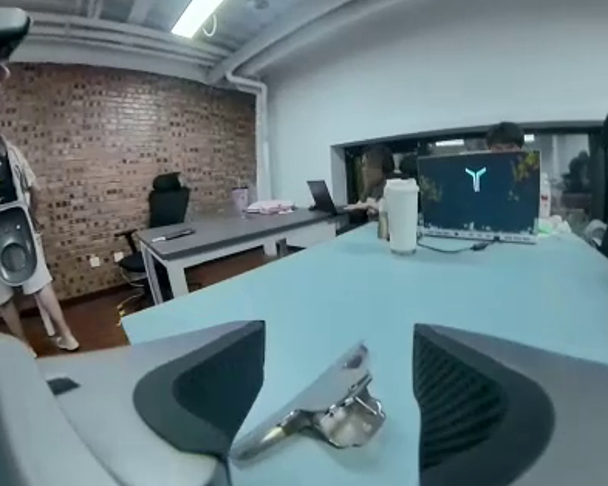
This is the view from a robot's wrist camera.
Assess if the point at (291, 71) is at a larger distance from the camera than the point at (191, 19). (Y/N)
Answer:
Y
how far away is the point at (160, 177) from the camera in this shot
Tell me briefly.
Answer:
Somewhere near 195 cm.
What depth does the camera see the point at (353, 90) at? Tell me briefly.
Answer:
Somewhere near 194 cm.
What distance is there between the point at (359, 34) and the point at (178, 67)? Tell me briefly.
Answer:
They're about 200 cm apart.
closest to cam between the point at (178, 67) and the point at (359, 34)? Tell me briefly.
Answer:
The point at (359, 34) is closer.
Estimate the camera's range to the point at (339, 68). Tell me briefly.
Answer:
The depth is 196 cm.
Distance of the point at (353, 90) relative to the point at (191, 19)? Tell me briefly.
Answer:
~157 cm
